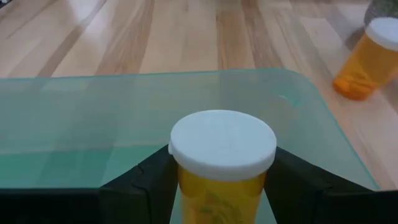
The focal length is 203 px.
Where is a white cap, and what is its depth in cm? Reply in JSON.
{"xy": [222, 142], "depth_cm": 7.9}
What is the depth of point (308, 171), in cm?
6.9
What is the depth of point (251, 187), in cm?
7.7
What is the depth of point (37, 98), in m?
0.191
